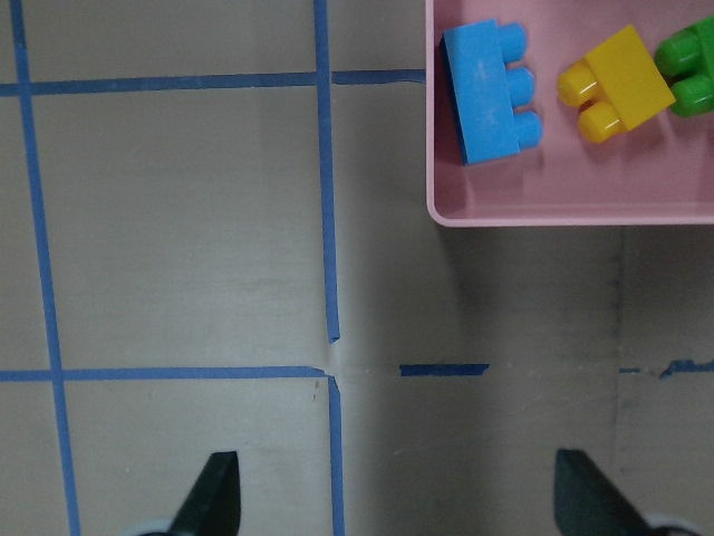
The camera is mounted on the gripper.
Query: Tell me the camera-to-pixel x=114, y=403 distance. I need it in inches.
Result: 17.7 inches
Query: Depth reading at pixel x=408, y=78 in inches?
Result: 15.9 inches
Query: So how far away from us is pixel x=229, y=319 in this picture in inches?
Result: 17.2 inches
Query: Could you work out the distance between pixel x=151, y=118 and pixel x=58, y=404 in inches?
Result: 10.3 inches
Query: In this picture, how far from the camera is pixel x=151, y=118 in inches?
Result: 16.3 inches
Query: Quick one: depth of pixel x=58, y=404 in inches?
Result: 17.8 inches
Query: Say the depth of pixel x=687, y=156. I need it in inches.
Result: 15.8 inches
